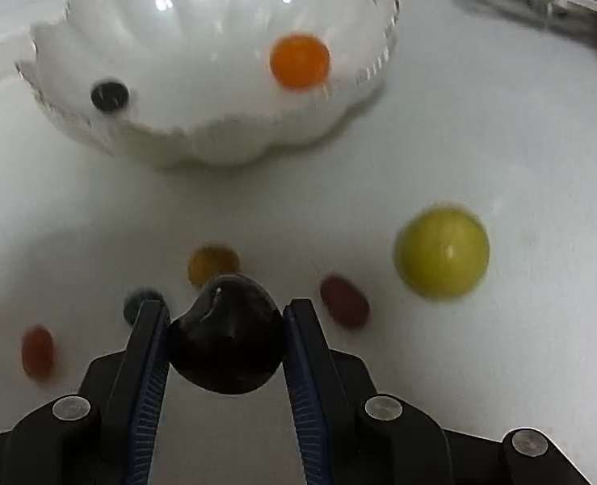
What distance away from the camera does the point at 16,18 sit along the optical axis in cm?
39.3

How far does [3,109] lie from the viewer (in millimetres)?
383

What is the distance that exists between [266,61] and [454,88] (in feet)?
0.517

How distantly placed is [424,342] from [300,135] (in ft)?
0.460

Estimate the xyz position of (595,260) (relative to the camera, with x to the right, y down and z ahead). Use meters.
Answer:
(0.184, 0.016, 0.270)

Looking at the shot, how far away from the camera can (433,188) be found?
12.25 inches

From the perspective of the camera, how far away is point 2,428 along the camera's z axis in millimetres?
208

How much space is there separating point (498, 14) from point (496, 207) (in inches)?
11.73

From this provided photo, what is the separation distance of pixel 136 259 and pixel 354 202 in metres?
0.135

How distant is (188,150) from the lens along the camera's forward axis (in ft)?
0.895

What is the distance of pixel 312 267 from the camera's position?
0.274 metres

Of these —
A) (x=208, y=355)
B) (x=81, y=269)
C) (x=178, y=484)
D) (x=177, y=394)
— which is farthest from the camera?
(x=81, y=269)

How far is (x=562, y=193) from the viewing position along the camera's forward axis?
305 mm

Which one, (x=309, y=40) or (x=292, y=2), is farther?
(x=292, y=2)

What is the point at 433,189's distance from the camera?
12.21 inches

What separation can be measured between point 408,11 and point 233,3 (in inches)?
7.27

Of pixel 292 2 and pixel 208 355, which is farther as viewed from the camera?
pixel 292 2

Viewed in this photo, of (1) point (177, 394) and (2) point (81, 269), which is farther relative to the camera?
(2) point (81, 269)

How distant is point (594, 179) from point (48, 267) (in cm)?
37.1

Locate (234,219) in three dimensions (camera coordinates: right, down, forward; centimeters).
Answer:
(-3.8, -1.4, 29.7)

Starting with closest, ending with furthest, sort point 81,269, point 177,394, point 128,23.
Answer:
point 177,394 → point 81,269 → point 128,23

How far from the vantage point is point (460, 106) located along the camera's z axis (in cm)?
36.5

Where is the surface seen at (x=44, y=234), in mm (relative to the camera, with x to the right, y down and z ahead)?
(-162, -2, 290)
